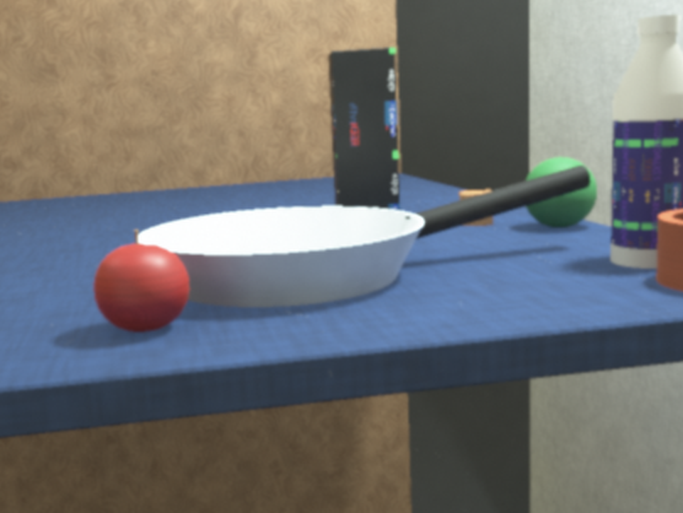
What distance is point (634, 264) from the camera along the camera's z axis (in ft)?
2.23

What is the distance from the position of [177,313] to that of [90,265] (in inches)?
11.45

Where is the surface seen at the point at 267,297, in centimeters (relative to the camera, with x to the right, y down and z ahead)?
(-5.5, 3.0, 59.6)

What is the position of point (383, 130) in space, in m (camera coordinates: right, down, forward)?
(0.045, -0.137, 0.895)

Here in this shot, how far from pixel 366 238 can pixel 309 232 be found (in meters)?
0.06

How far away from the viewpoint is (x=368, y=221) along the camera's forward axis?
2.515 ft

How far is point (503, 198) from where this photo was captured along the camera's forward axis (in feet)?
2.40

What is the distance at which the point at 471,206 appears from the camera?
725 millimetres

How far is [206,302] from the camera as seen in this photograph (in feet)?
2.02

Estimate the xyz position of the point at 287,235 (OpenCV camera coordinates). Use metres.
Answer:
(-0.053, -0.021, 0.793)

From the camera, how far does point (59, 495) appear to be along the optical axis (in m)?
1.58

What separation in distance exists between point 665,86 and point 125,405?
46.8cm

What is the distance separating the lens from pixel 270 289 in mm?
591

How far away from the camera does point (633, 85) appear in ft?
2.17

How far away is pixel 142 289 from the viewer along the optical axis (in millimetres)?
517
